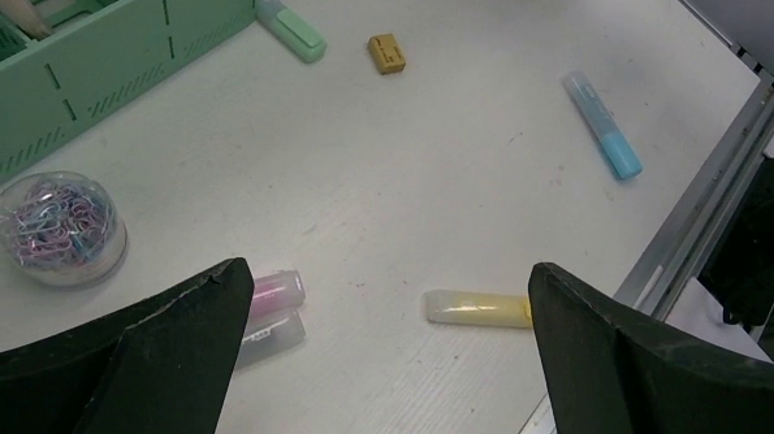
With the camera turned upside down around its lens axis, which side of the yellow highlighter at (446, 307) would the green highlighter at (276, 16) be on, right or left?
right

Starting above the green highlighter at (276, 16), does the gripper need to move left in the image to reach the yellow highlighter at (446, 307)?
no

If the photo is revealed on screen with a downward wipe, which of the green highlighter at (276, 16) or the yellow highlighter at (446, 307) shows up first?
the green highlighter

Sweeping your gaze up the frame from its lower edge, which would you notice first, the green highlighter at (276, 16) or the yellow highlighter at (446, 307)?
the yellow highlighter

